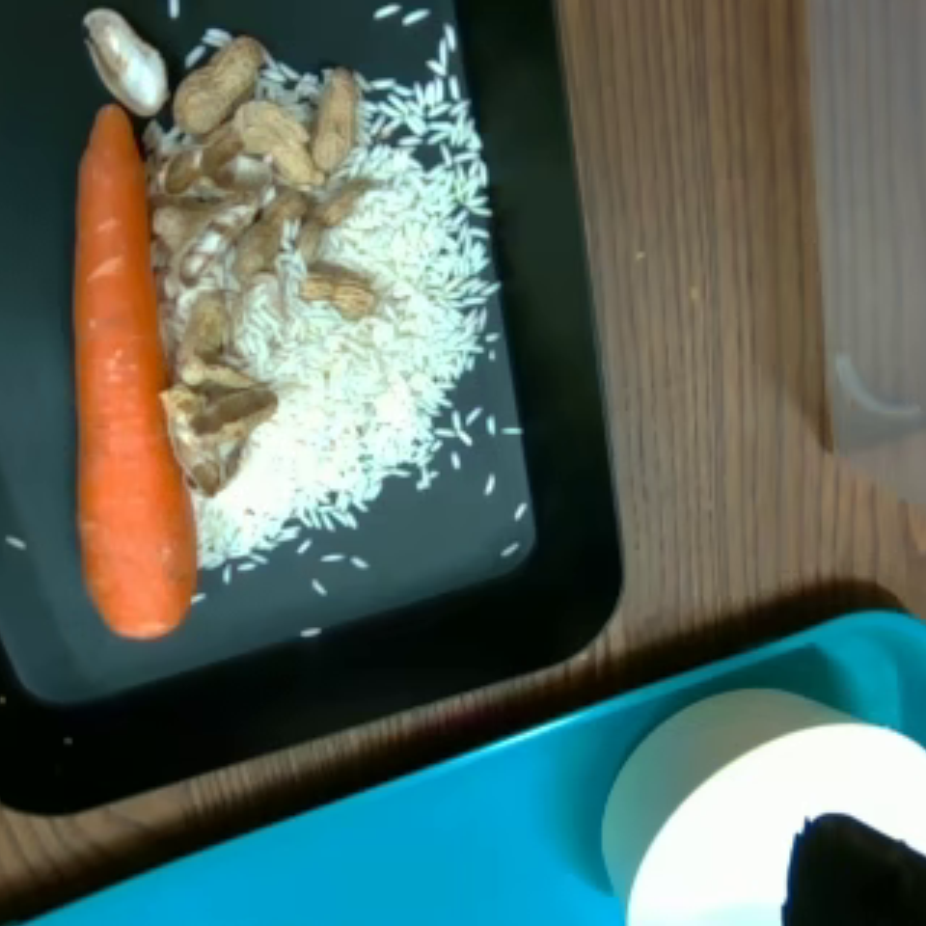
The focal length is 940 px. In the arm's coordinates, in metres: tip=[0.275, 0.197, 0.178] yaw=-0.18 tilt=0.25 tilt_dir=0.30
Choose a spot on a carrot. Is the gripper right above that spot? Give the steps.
Carrot: at (131, 487)
Where the gripper would land: (207, 444)
Gap right in the picture ≈ -0.020 m
Gap up in the picture ≈ -0.010 m
Picture right, in the arm's axes = (cos(yaw), sin(yaw)) = (cos(-0.18), sin(-0.18)) = (0.984, -0.179)
Picture up, in the arm's axes = (-sin(yaw), cos(yaw)) = (0.179, 0.984)
Move = gap right × picture right + gap up × picture up = -0.020 × (0.984, -0.179) + (-0.010) × (0.179, 0.984) = (-0.021, -0.006) m
Target = tip + move = (0.275, 0.197) + (-0.021, -0.006) = (0.254, 0.191) m
Length of the move = √((-0.021)² + (-0.006)²) = 0.022 m
Lined up (within 0.02 m)? 0.022 ≥ 0.02, so no
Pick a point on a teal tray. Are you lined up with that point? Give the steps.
Teal tray: at (421, 886)
Where the gripper would land: (207, 444)
Gap right in the picture ≈ 0.072 m
Gap up in the picture ≈ -0.177 m
Picture right, in the arm's axes = (cos(yaw), sin(yaw)) = (cos(-0.18), sin(-0.18)) = (0.984, -0.179)
Picture up, in the arm's axes = (-sin(yaw), cos(yaw)) = (0.179, 0.984)
Move = gap right × picture right + gap up × picture up = 0.072 × (0.984, -0.179) + (-0.177) × (0.179, 0.984) = (0.039, -0.187) m
Target = tip + move = (0.275, 0.197) + (0.039, -0.187) = (0.314, 0.010) m
Length of the move = √(0.039² + (-0.187)²) = 0.191 m
Lined up (within 0.02 m)? 0.191 ≥ 0.02, so no
